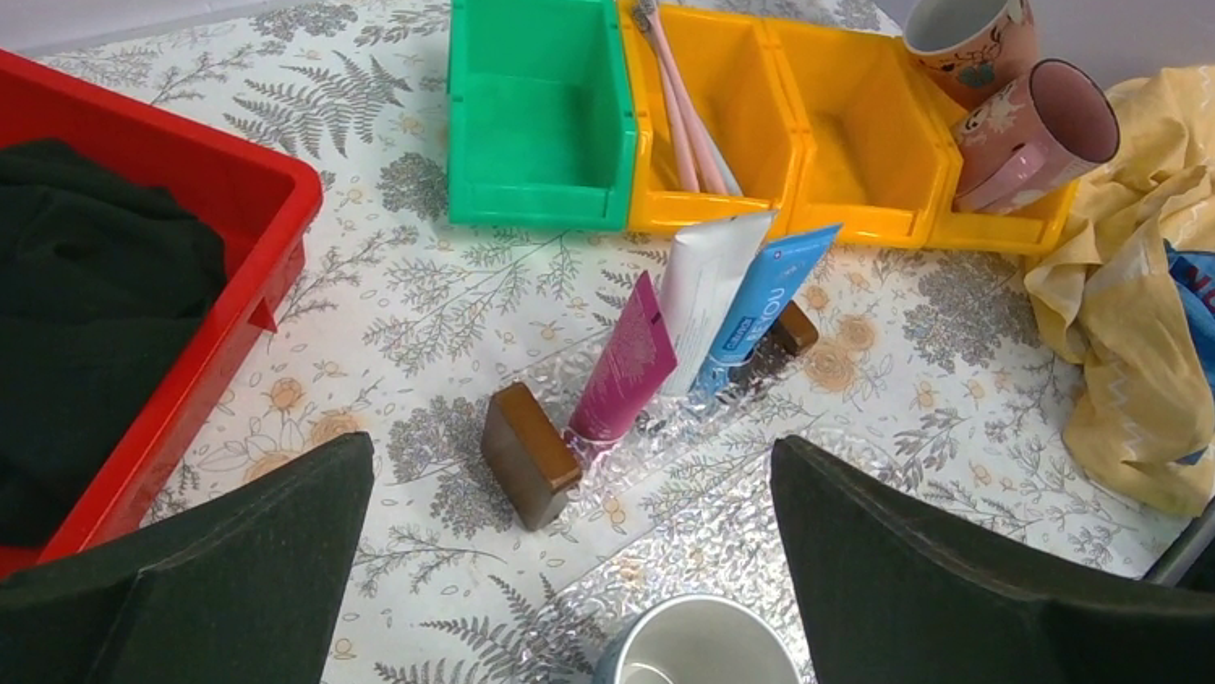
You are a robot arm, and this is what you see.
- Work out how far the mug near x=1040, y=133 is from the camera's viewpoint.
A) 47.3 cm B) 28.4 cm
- A
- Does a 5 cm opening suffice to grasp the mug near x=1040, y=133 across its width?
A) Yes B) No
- B
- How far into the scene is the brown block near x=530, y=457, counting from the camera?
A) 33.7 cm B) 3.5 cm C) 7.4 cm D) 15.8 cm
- A
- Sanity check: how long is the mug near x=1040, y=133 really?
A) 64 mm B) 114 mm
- B
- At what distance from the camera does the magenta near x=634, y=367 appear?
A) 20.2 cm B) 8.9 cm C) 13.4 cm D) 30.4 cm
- D
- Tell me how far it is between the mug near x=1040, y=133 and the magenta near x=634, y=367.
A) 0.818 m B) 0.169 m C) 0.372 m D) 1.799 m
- C
